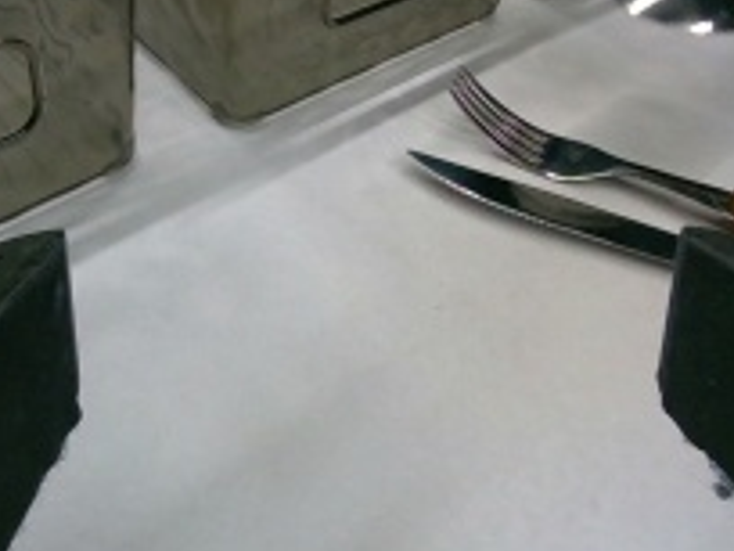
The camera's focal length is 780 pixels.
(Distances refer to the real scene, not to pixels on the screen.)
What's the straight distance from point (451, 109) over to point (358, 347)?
117 mm
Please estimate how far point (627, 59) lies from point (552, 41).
33 mm
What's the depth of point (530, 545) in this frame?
194 mm
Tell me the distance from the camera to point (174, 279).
219 mm
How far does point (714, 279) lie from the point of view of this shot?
91 mm
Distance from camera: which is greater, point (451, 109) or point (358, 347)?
point (451, 109)
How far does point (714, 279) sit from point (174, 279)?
159 mm
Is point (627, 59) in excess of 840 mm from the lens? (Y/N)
N
